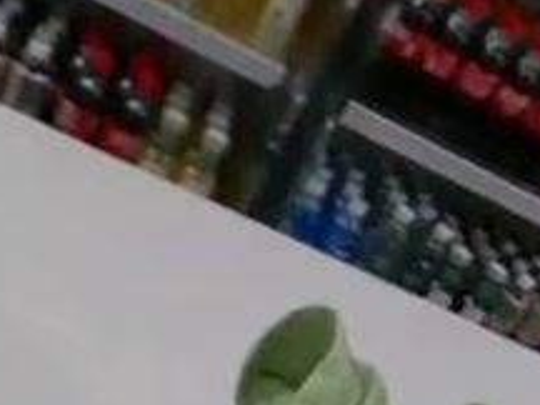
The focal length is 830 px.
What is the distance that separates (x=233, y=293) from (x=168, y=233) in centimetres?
6.1

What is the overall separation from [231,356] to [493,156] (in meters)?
1.038

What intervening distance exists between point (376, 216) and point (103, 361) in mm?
1089

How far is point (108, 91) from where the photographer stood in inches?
51.80

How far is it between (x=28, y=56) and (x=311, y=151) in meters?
0.437

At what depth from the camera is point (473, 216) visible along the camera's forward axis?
164.8 centimetres

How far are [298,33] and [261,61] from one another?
0.073 m

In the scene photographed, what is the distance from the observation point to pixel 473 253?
4.994 feet

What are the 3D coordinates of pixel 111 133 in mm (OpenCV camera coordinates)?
(-243, -102, 1323)

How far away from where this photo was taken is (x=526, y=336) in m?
1.521

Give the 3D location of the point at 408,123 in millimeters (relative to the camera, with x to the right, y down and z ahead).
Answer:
(227, -124, 1349)

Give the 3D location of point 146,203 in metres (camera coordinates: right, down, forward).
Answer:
(-0.081, 0.002, 0.562)

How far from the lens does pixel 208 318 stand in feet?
1.583

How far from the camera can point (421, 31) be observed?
1300 mm

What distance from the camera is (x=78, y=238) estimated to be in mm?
488

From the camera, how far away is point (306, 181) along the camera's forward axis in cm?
129.5

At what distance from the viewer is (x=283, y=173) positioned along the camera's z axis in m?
1.283
